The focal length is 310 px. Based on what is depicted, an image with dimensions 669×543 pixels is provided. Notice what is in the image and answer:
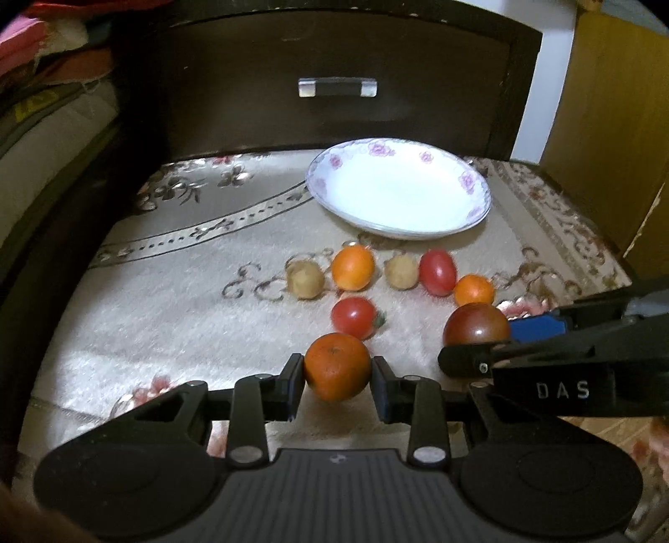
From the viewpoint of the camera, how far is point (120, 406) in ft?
0.510

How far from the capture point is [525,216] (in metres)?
0.306

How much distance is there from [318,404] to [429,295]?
0.388 feet

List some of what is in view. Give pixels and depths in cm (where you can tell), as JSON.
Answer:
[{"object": "yellow wooden panel", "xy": [606, 117]}, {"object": "orange tangerine", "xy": [336, 365], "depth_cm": 13.6}]

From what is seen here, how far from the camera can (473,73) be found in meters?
0.302

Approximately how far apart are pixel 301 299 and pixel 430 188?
199 mm

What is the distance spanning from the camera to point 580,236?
28.8 cm

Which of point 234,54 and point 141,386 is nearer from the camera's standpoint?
point 141,386

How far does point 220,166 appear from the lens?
0.349 m

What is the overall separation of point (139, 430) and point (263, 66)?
0.374 m

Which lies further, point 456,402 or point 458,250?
point 458,250

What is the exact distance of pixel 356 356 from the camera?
0.459 ft

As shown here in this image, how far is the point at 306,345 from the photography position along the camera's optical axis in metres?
0.201

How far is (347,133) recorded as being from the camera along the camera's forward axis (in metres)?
0.368

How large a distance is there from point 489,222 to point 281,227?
0.700 ft

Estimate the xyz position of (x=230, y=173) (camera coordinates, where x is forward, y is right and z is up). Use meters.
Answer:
(0.342, -0.128, 0.140)

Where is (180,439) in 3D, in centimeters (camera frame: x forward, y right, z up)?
(6.1, -3.7, -3.5)

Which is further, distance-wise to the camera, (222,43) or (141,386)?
(222,43)
